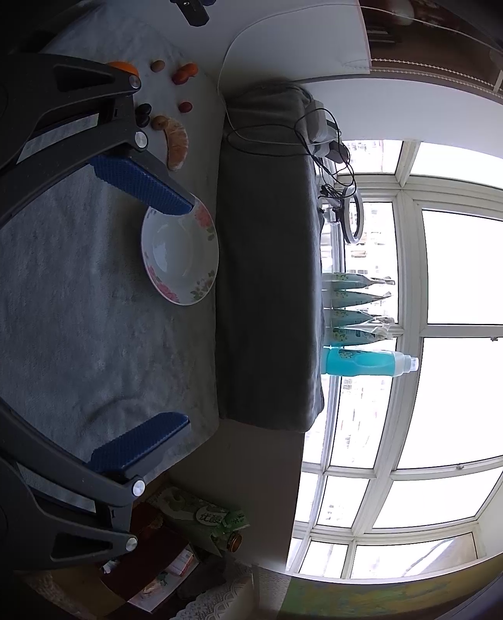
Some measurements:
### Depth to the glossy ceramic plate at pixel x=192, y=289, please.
37.7 centimeters

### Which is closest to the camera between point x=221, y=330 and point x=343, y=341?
point x=221, y=330

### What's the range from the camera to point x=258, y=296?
46.2 centimeters

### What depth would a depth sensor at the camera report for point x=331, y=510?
118.5 centimeters

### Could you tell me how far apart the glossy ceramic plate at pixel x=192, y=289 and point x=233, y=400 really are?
25.8 centimeters

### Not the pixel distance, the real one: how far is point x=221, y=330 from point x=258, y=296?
10.6 centimeters

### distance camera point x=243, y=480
52.0 centimeters

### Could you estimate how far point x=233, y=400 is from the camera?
48.7 centimeters

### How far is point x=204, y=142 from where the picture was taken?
39.6 centimeters

